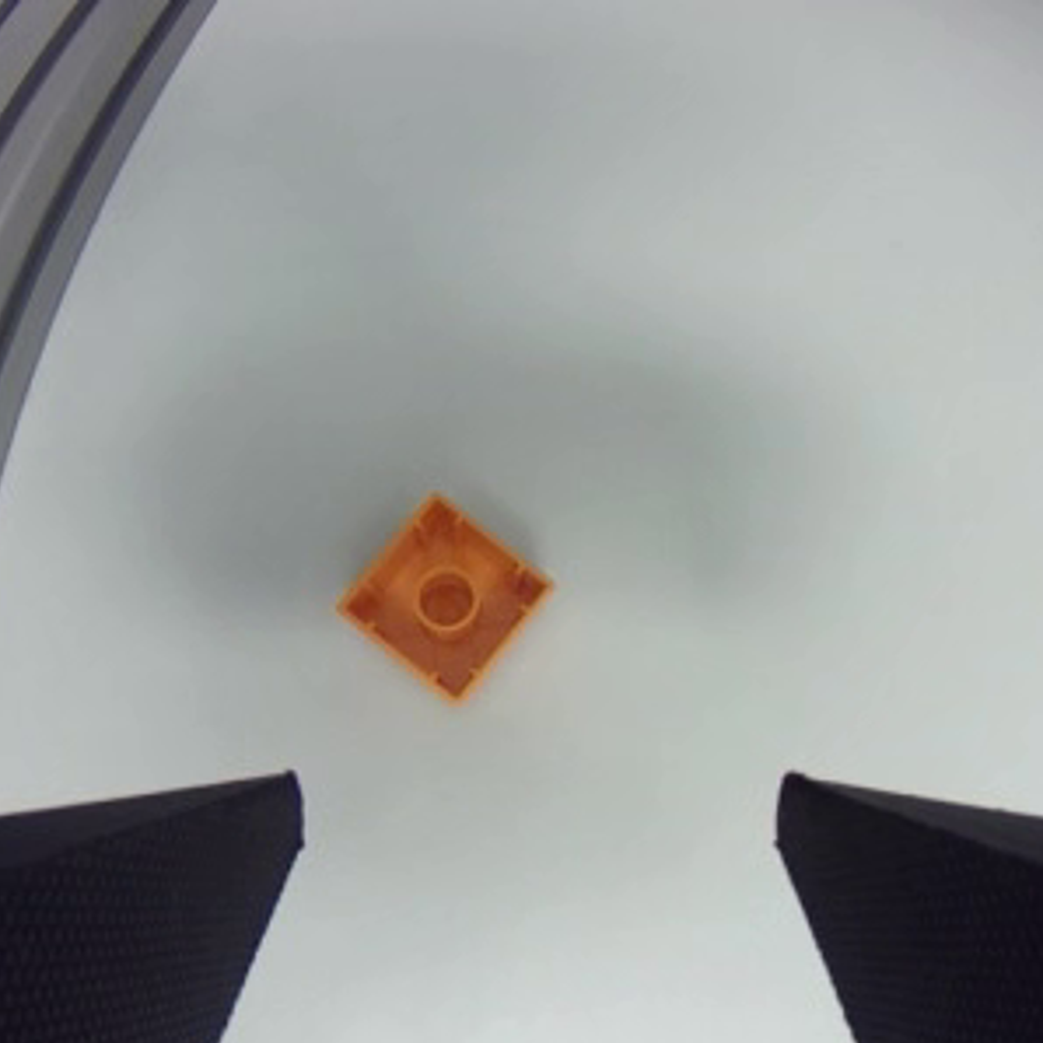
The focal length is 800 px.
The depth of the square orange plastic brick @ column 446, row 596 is 16 centimetres.
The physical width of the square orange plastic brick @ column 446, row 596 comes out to 3 centimetres.
